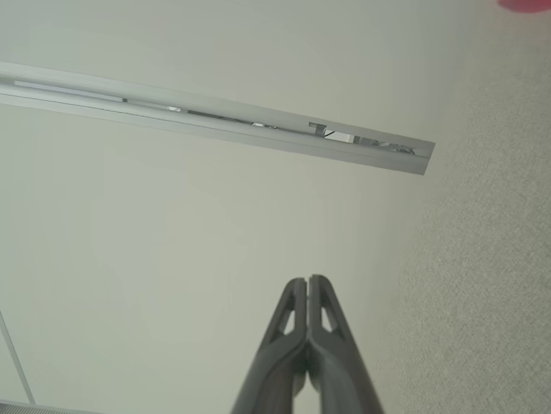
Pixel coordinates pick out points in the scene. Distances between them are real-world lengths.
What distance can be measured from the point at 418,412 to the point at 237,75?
64.5cm

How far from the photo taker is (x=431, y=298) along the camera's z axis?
0.314 meters

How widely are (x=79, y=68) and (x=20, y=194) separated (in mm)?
343

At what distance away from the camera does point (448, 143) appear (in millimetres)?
373

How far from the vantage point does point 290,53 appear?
27.40 inches

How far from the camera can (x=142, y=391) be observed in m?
1.111

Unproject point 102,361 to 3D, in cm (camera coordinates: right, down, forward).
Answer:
(-52.9, 47.0, 106.9)

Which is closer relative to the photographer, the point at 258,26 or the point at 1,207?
the point at 258,26

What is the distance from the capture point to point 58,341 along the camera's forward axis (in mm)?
1049

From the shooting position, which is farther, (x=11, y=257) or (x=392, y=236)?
(x=11, y=257)

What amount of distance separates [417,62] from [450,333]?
0.559m

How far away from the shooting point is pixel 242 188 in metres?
0.811

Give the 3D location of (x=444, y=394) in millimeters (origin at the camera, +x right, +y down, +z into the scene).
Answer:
(134, 148, 255)

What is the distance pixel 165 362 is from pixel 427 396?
0.952 m

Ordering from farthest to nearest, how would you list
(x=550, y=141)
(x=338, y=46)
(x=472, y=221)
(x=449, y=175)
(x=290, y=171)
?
(x=290, y=171) > (x=338, y=46) > (x=449, y=175) > (x=472, y=221) > (x=550, y=141)

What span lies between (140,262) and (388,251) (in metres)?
0.618

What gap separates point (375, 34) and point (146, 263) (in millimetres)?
724

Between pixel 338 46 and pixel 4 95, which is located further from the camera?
pixel 4 95

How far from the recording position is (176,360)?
1.044m

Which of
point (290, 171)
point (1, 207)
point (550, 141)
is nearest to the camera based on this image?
point (550, 141)

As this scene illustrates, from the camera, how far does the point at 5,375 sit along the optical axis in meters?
1.130

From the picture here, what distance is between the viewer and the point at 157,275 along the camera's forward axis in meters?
0.926

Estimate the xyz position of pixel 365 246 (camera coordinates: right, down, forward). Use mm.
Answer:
(213, 94, 827)
